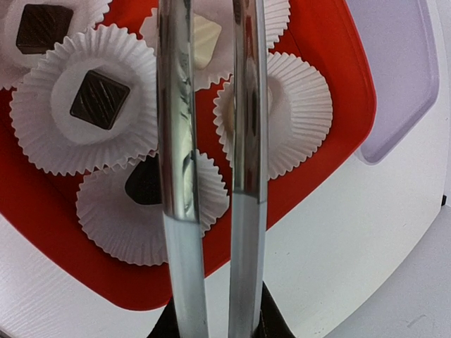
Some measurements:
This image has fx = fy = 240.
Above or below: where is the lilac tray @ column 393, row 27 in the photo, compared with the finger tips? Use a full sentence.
In the photo, the lilac tray @ column 393, row 27 is above the finger tips.
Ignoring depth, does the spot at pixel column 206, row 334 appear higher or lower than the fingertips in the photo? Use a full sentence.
The spot at pixel column 206, row 334 is lower in the photo.
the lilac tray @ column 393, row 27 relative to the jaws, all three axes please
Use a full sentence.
Measured from the fingertips in the gripper frame, the lilac tray lies 187 mm right, 143 mm up and 167 mm forward.
